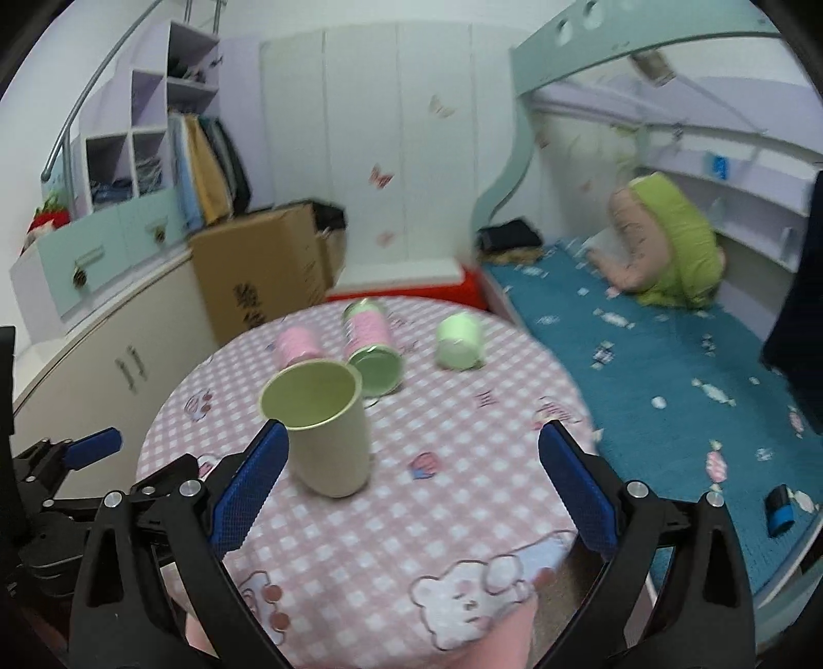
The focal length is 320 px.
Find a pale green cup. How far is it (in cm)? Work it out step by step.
Position in the image: (461, 349)
Endpoints: (460, 312), (460, 370)
Size in pixels = 370 − 312 = 58 px
Physical size ≈ 7.1 cm
Depth = focal length × physical size ÷ size in pixels = 320 × 7.1 ÷ 58 = 39.2 cm
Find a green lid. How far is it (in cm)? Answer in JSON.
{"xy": [378, 365], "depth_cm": 34.3}
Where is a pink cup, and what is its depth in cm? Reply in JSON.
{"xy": [298, 345], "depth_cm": 37.0}
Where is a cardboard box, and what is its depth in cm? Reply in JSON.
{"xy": [329, 240], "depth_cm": 144.1}
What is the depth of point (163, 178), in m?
0.911
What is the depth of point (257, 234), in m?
0.958
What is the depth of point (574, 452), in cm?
8.5
